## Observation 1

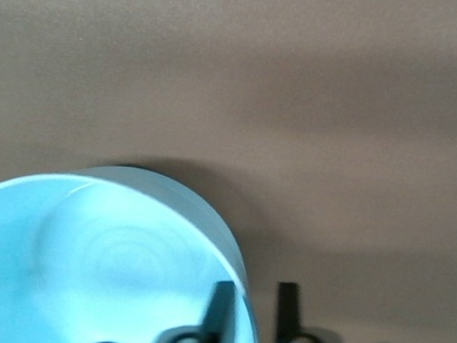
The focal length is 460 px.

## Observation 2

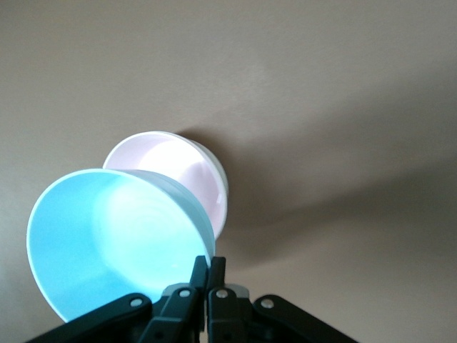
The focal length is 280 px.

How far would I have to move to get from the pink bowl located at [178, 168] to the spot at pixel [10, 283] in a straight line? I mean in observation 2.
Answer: 13.2 inches
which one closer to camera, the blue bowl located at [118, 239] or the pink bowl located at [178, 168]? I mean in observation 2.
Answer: the blue bowl
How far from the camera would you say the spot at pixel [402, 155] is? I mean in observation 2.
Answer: 8.9 inches
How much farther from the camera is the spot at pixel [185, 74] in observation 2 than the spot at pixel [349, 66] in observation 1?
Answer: 3.9 inches
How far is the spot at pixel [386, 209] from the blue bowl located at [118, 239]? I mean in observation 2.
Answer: 8.7 inches
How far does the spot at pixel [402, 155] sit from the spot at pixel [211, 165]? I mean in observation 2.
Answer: 6.3 inches
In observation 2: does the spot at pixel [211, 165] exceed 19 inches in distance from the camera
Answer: no
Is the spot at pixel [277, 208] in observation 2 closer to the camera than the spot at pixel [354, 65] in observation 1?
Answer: no
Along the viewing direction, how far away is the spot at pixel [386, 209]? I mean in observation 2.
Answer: 9.4 inches
